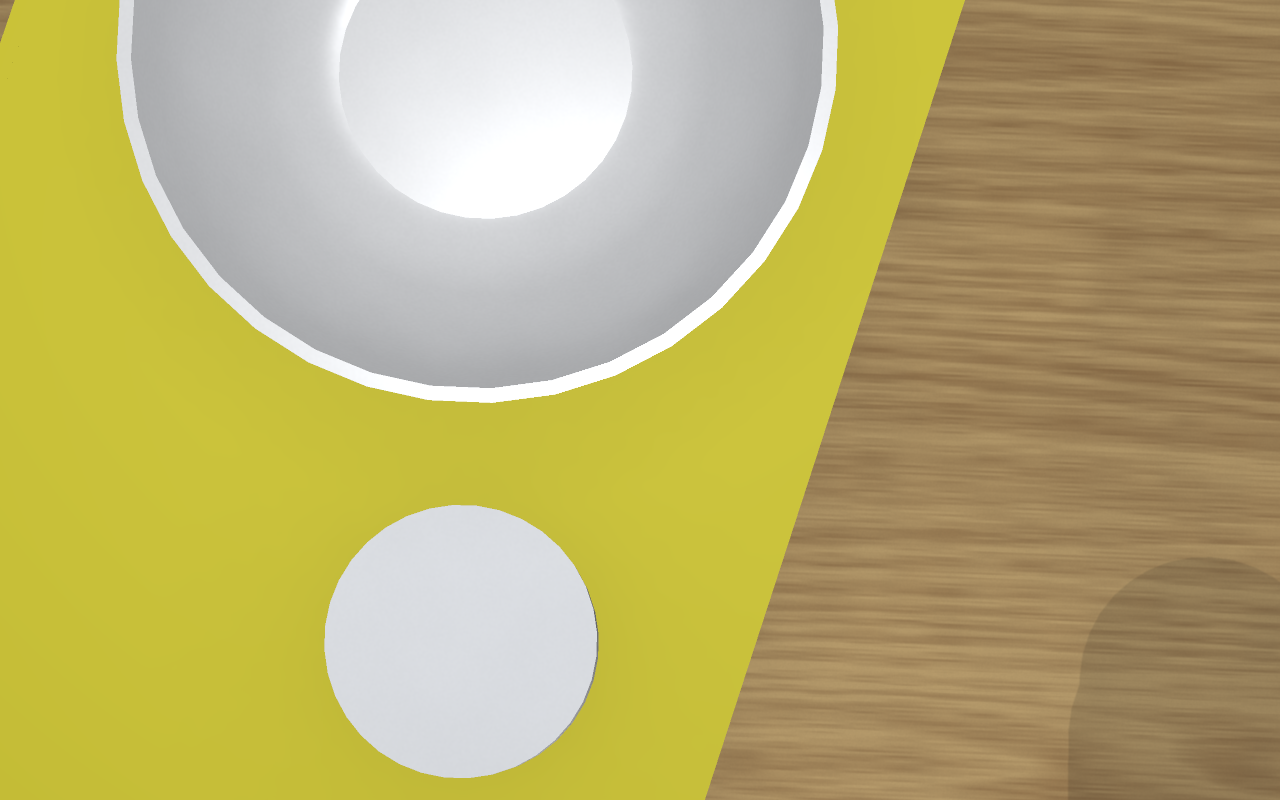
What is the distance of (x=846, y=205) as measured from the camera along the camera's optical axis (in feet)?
2.810

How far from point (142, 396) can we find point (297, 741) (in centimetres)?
8.2

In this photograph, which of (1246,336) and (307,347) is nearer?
(307,347)

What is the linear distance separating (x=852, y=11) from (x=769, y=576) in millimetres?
124

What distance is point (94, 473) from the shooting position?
0.853m

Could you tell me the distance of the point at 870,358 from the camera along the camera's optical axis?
135.9 cm

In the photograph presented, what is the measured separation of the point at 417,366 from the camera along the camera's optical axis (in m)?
0.821

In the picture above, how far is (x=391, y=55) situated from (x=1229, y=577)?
0.574 meters

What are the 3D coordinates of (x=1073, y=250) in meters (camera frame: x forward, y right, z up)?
(1.361, 0.149, 0.051)

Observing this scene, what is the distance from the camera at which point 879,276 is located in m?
1.361

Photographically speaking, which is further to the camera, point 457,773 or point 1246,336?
point 1246,336

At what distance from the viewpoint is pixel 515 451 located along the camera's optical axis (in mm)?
853

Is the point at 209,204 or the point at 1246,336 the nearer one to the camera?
the point at 209,204

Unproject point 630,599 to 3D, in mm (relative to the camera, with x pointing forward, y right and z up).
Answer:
(850, -2, -43)

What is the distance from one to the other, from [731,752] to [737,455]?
1.666ft

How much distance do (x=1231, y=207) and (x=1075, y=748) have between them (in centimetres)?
19.4

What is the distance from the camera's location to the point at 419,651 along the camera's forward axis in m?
0.829

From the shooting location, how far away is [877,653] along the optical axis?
53.17 inches

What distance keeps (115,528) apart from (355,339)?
73 mm

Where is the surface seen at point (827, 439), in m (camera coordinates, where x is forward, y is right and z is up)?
(1.357, 0.064, -0.014)

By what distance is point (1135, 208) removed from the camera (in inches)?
53.64
